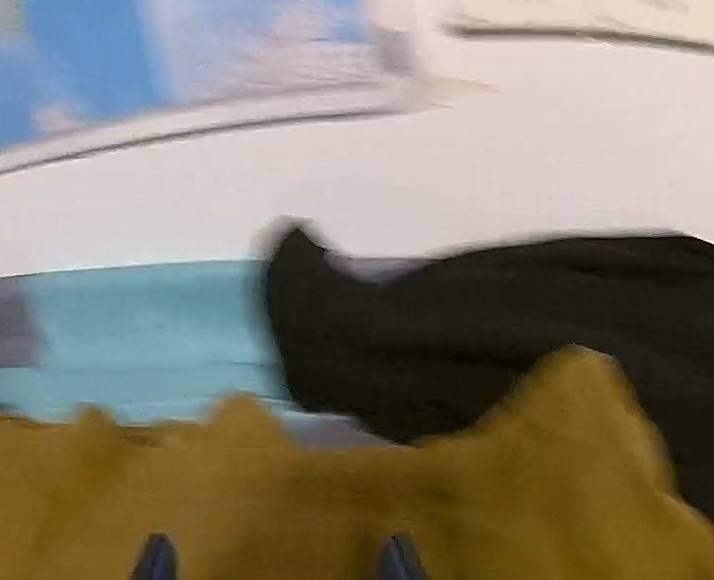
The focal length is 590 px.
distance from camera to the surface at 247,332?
From the viewpoint of this photo, the surface at 247,332 is 37.7 cm away.
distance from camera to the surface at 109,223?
From the viewpoint of this photo, the surface at 109,223 is 39.4 cm away.
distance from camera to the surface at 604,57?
From the viewpoint of this photo, the surface at 604,57 is 29.7 cm away.
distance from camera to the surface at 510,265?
From the viewpoint of this photo, the surface at 510,265 is 30.1 cm away.
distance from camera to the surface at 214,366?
From the viewpoint of this photo, the surface at 214,366 is 37.0 cm away.
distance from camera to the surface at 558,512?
From the viewpoint of this photo, the surface at 558,512 is 16.7 cm away.
